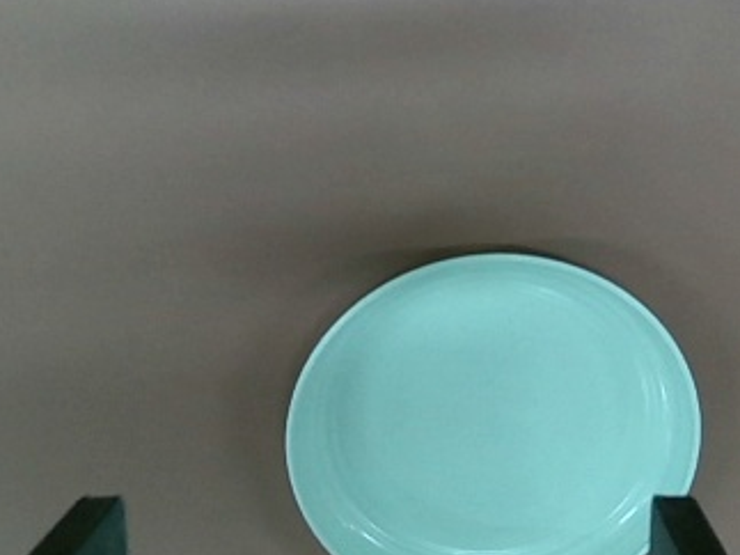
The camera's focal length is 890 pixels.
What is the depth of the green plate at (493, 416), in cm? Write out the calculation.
Real size: about 19.6 cm
Edge pixels: (287, 435), (699, 435)
Size in pixels = 699 - 287 = 412 px
Depth = focal length * real size / size in pixels = 890 * 19.6 / 412 = 42.3 cm
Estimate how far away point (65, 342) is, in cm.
42.4
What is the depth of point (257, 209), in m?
0.411
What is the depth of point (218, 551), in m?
0.459
